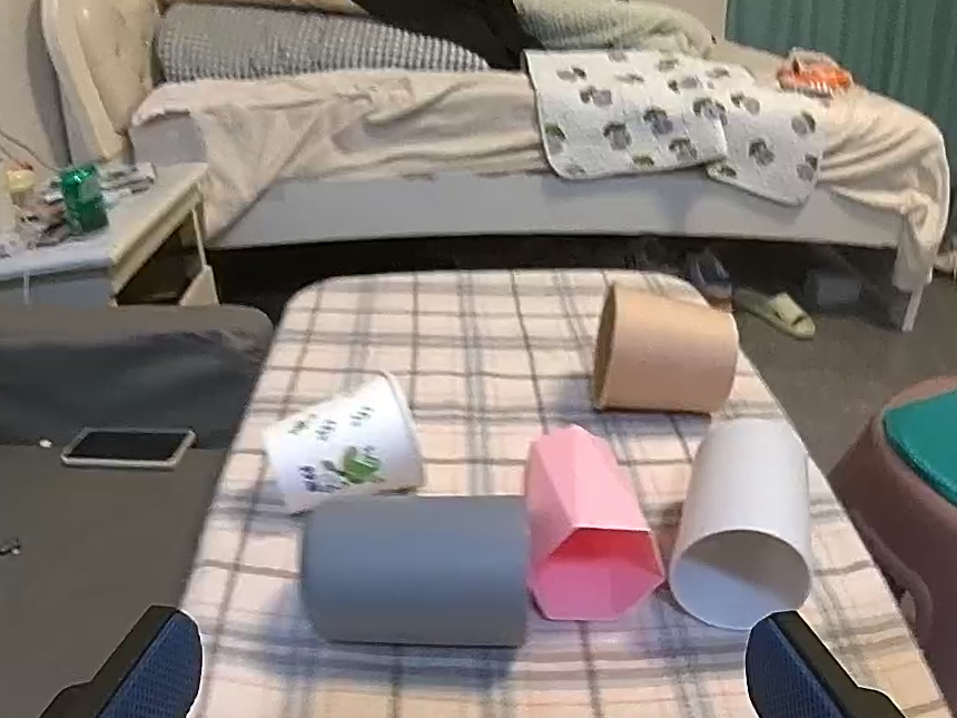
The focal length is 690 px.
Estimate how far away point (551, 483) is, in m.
0.343
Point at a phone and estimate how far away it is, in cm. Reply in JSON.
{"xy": [97, 446], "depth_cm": 75.6}
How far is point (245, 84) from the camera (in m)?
1.341
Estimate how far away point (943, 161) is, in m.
1.336
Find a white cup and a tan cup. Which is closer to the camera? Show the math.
White cup: at (357, 441), depth ≈ 37.3 cm
Tan cup: at (660, 351), depth ≈ 43.4 cm
Compare the depths: 37.3 < 43.4
Closer: white cup
